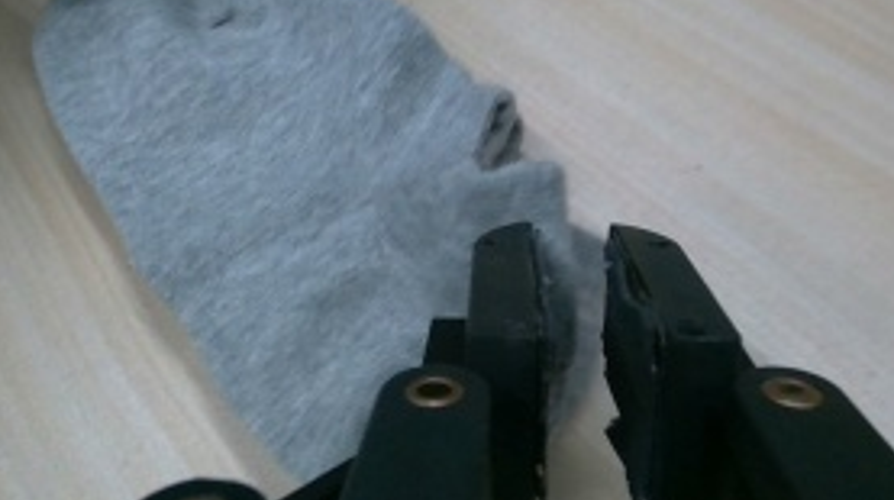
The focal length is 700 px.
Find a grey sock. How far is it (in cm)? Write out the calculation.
Pixel: (295, 150)
Endpoints: (141, 269), (474, 84)
Span in pixels = √((474 - 141)² + (269 - 84)²) = 381 px
True span ≈ 8.0 cm
Distance from the camera = focal length × true span / span in pixels = 700 × 8.0 / 381 = 14.7 cm
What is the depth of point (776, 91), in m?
0.166
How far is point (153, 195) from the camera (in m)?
0.146
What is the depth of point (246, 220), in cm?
13.5
